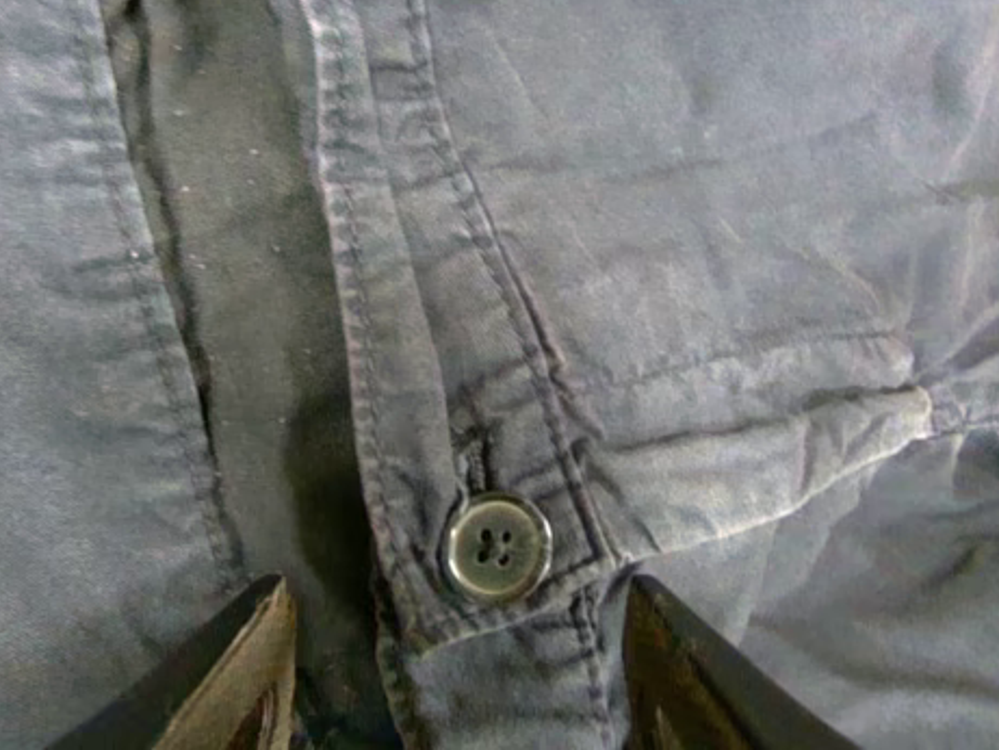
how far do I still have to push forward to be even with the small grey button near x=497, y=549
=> 0.014 m
